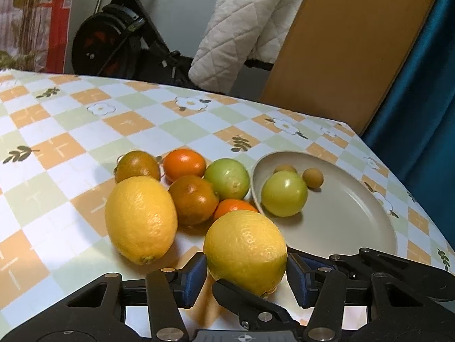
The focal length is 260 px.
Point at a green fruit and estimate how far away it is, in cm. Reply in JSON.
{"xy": [229, 177], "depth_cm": 23.4}
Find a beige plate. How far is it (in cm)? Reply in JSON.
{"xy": [342, 219], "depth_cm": 30.4}
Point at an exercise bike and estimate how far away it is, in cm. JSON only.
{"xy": [107, 47], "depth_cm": 93.5}
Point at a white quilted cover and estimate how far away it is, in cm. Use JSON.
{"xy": [258, 4], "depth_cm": 61.9}
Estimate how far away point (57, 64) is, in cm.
74.4
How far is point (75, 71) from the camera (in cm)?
104.0
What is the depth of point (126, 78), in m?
1.040
